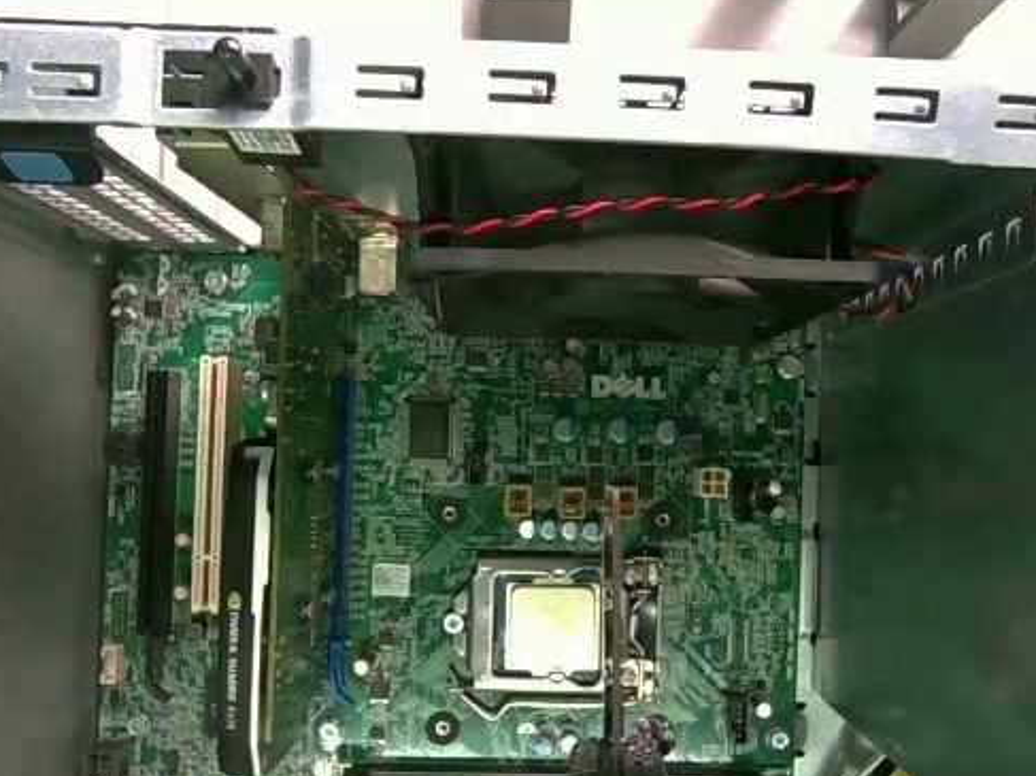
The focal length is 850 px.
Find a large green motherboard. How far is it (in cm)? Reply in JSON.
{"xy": [445, 475], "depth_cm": 29.7}
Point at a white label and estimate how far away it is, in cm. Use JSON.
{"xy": [388, 575], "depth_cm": 29.6}
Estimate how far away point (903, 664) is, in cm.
23.4
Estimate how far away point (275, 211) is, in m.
0.228
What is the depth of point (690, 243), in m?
0.155
